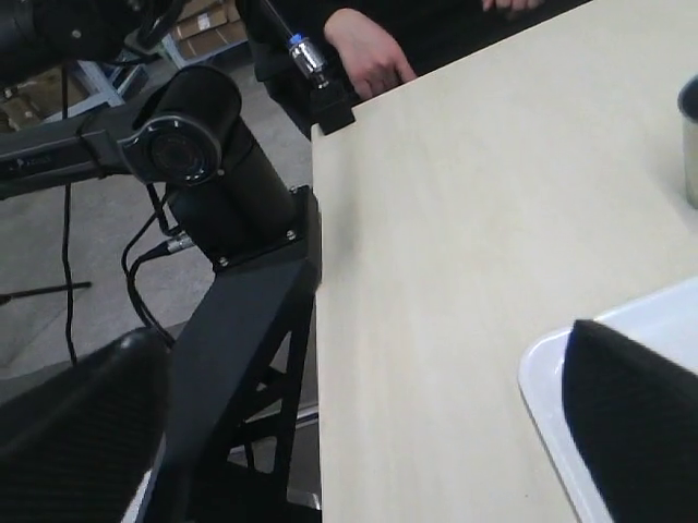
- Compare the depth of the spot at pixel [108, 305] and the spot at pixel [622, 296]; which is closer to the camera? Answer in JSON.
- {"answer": "spot at pixel [622, 296]"}
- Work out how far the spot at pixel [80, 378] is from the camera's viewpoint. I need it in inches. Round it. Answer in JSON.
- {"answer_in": 4}
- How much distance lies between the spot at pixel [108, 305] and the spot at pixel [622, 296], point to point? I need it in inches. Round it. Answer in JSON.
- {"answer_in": 75}
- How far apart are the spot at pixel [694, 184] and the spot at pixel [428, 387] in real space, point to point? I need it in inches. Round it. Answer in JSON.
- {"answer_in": 9}
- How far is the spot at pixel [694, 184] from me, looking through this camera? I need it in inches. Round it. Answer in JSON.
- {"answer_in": 15}
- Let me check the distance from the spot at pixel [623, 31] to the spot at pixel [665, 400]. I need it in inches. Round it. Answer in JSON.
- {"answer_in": 25}
